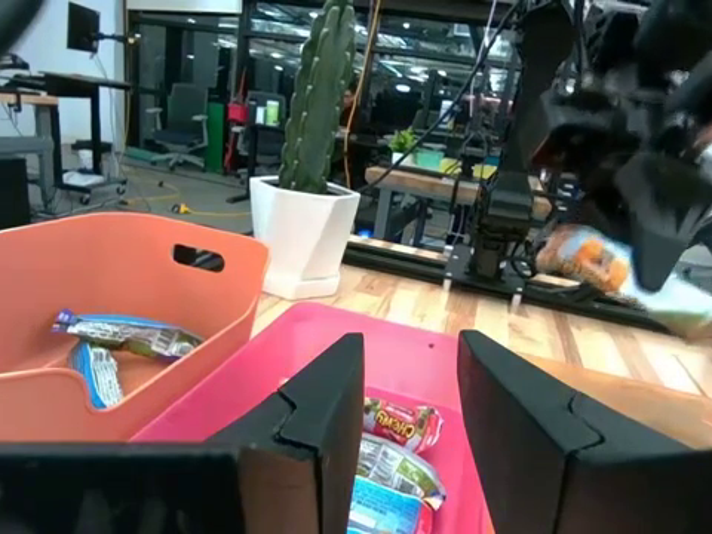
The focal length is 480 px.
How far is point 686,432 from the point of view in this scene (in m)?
0.386

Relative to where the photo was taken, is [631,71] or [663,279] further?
[631,71]

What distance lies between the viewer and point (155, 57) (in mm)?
4944

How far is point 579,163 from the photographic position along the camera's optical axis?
0.334 m

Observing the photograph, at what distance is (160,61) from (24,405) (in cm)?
550.2

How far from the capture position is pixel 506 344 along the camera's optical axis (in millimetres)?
625

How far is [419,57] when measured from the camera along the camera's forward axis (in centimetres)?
404.9

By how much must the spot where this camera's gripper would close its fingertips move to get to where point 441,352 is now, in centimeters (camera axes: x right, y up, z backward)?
(6.6, -6.0, -33.7)

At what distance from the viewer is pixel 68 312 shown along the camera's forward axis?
43.5 centimetres

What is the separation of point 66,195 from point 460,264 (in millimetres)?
4025

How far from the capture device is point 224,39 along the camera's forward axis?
474.1 cm

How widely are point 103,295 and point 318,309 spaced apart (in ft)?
0.716

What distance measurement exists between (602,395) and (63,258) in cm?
50.1

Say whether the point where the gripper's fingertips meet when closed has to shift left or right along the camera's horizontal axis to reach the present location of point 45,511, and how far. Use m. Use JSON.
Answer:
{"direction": "left", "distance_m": 0.037}

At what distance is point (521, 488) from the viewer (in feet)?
0.236

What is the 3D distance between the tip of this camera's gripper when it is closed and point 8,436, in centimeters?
21.8

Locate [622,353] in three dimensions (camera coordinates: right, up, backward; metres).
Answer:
(0.368, -0.120, -0.647)

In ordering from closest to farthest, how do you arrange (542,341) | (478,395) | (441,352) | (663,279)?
(478,395), (663,279), (441,352), (542,341)

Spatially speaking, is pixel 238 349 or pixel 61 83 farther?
pixel 61 83

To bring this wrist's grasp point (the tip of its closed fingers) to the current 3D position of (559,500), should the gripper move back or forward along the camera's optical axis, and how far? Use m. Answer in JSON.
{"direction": "back", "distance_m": 0.049}

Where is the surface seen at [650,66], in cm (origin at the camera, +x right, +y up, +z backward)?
(20.6, 14.1, -32.7)

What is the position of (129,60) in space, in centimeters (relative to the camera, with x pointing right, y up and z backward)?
(-227.7, 208.7, -489.8)

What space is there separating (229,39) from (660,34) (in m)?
5.086

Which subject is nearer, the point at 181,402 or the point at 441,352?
the point at 181,402

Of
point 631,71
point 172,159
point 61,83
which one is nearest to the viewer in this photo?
point 631,71

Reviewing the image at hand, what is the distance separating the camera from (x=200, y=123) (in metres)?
4.954

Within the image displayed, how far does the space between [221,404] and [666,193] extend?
1.069ft
